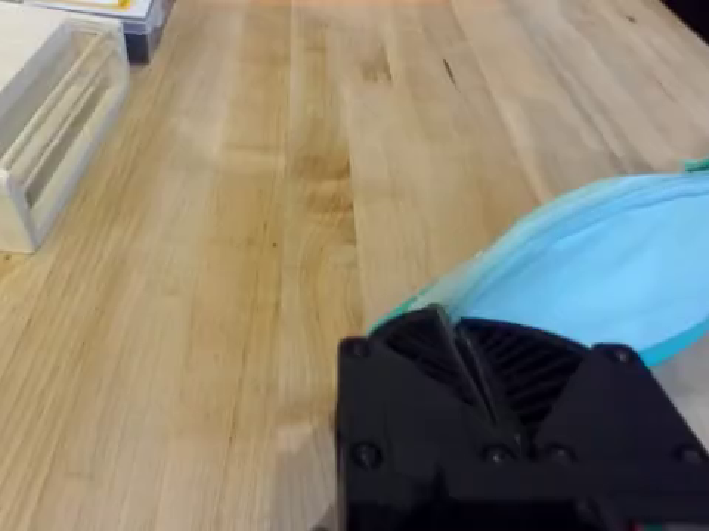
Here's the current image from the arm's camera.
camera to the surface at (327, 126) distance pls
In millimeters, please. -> It's 417 mm away.
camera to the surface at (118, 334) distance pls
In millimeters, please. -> It's 262 mm away.
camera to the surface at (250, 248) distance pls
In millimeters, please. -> It's 316 mm away.
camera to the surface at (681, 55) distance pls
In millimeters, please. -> It's 629 mm away.
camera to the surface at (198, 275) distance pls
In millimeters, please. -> It's 296 mm away.
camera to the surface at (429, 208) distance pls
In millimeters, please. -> It's 370 mm away.
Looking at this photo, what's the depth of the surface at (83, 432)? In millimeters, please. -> The camera is 227 mm from the surface at (83, 432).
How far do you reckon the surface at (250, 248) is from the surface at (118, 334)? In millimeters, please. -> 89 mm or so.
